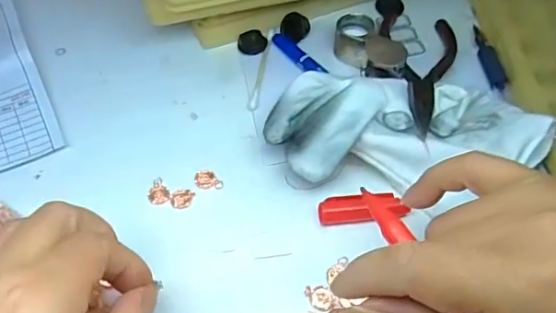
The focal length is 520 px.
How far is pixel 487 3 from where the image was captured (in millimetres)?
357

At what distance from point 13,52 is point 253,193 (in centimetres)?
18.0

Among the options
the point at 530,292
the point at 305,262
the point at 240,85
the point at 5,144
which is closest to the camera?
the point at 530,292

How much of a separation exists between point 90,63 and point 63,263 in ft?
0.632

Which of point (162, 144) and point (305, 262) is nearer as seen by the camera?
point (305, 262)

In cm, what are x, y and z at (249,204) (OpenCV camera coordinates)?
(-1.6, 2.6, 28.0)

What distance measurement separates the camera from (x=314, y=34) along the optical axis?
355 millimetres

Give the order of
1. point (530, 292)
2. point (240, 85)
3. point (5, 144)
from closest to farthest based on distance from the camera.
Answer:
point (530, 292) < point (5, 144) < point (240, 85)

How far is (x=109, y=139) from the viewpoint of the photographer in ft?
0.978

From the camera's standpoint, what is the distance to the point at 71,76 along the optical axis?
320 mm

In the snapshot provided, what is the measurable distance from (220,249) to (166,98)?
0.360 ft

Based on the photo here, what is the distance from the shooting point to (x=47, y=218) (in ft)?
0.632

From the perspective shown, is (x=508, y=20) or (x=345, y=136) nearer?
(x=345, y=136)

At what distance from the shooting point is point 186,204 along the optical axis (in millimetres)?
278

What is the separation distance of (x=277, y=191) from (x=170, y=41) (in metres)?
0.136

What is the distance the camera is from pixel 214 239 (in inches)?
10.48

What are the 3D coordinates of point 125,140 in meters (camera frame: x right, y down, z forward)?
(-0.090, -0.010, 0.299)

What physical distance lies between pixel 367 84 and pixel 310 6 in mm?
107

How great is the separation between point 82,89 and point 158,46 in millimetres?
60

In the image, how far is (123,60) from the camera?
33.5 centimetres

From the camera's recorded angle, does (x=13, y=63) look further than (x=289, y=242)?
Yes

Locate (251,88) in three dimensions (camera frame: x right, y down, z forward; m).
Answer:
(-0.017, -0.042, 0.325)

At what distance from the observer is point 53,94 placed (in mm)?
310
